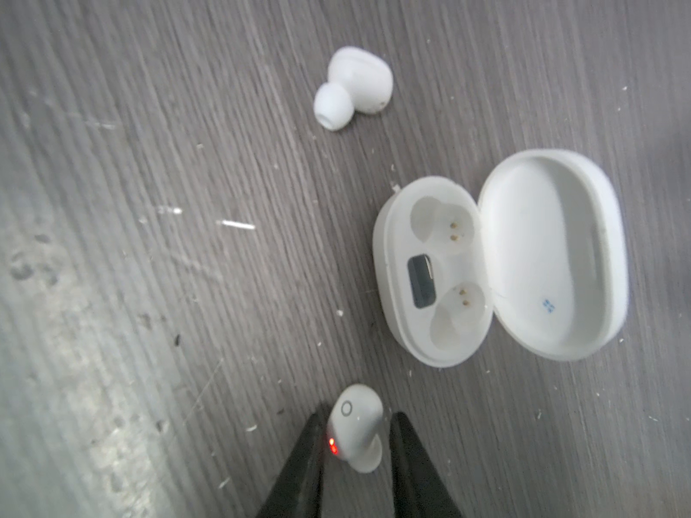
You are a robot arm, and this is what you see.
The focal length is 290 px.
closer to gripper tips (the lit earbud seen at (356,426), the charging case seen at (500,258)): The lit earbud.
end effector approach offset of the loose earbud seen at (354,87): 43 millimeters.
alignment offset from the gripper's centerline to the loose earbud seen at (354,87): Left: 0 millimeters and up: 93 millimeters.
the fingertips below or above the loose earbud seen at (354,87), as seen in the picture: Below.
